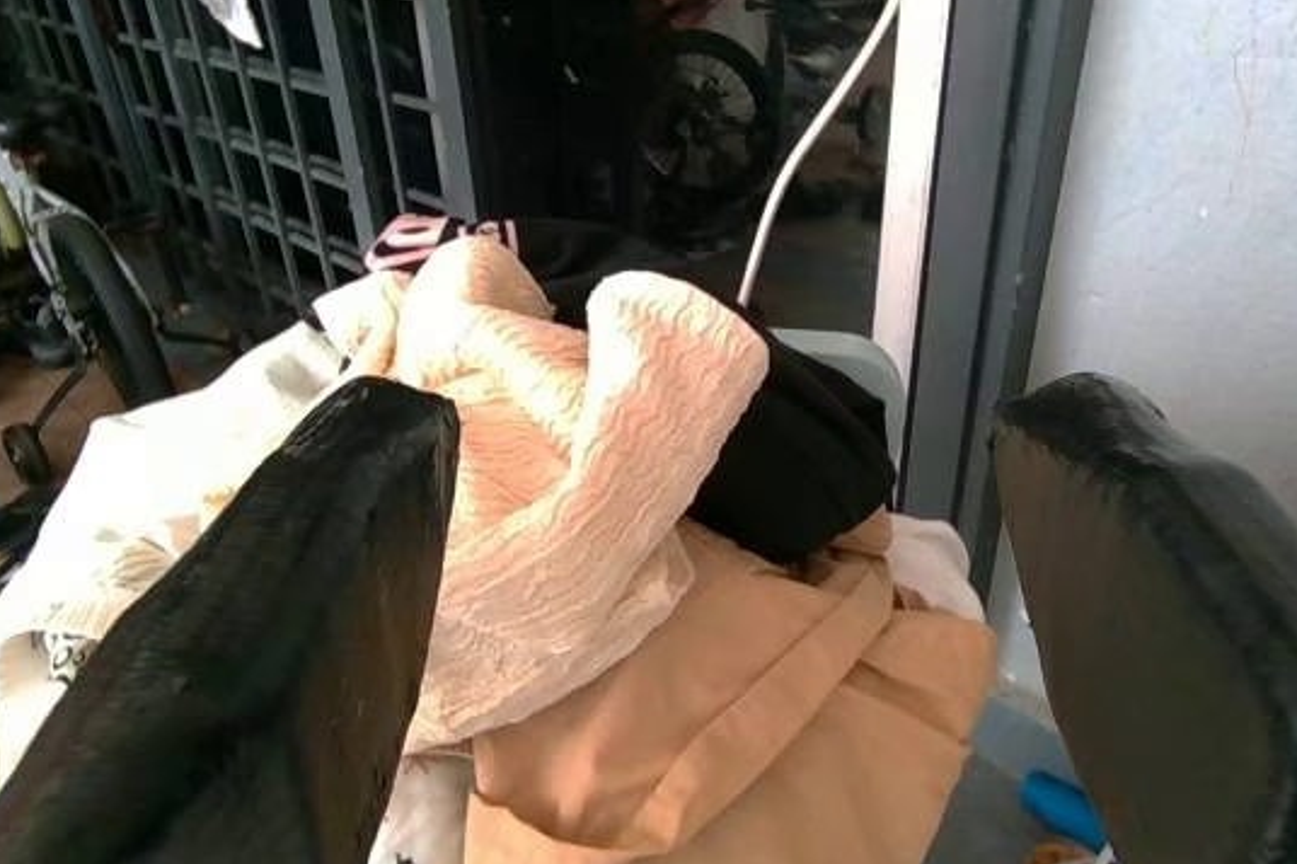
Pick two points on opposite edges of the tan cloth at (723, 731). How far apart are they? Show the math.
Physical size ≈ 14.9 cm
Opposite edges: (486, 733), (968, 730)
Apparent size = √((968 - 486)² + (733 - 730)²) = 482 px
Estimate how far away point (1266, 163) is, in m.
0.65
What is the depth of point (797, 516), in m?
0.32
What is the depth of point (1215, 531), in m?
0.07
